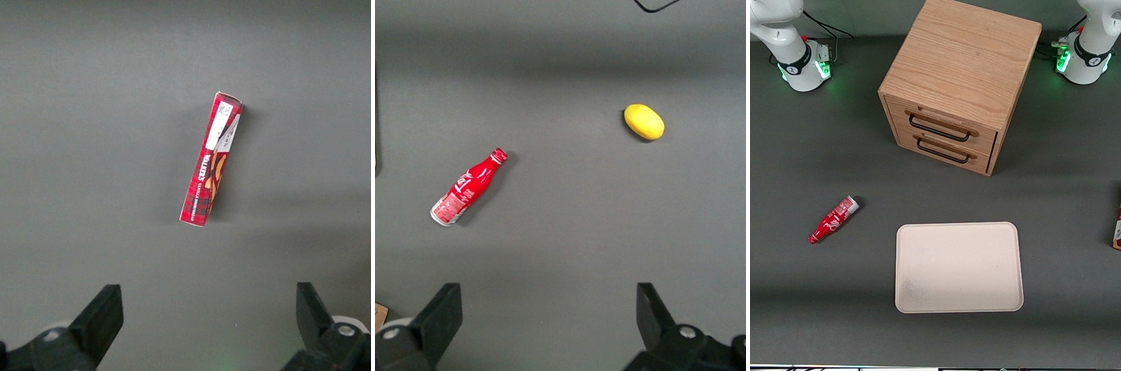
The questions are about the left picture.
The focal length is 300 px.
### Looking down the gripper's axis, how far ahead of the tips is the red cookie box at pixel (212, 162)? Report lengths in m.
0.320 m

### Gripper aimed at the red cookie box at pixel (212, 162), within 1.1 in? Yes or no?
no

